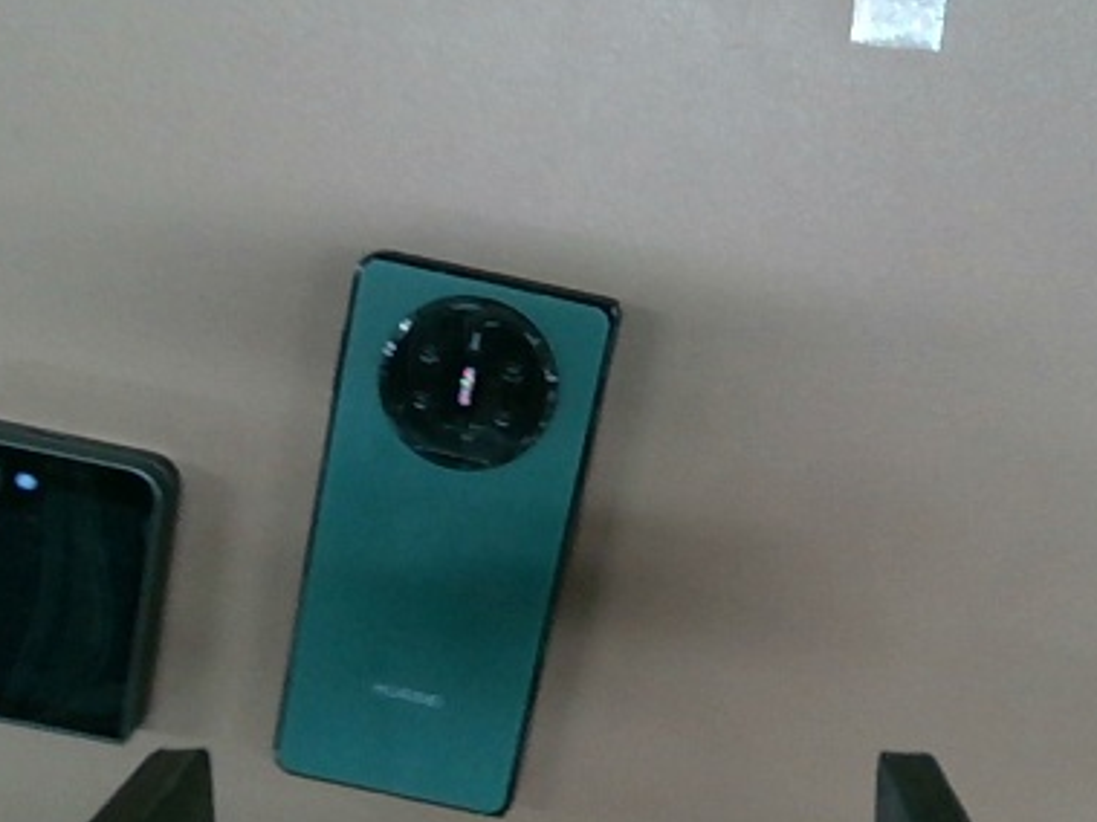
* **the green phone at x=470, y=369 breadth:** 69 mm.
